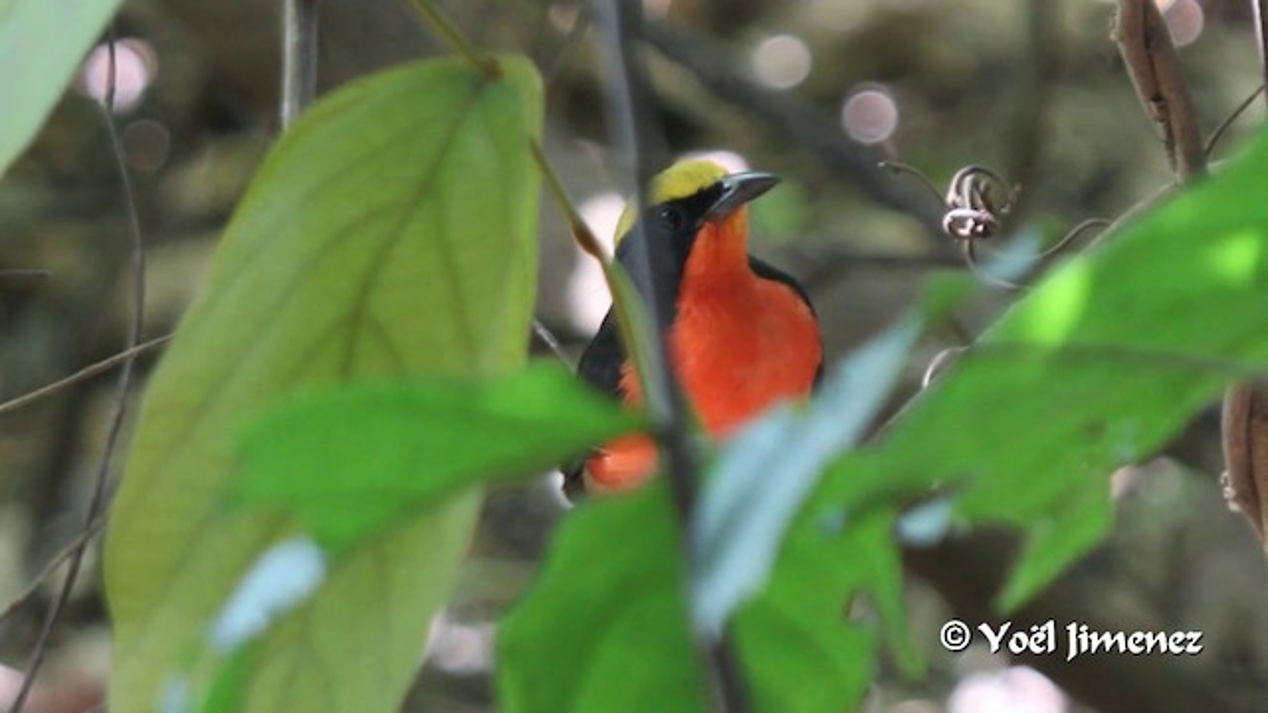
A string stretched from the bird seen at (704, 317) to the spot at (341, 351) would measure 2 feet.
For the spot at (341, 351) versus the bird seen at (704, 317), the deeper object is the bird seen at (704, 317).
The camera sees the spot at (868, 292) at a depth of 5 feet.
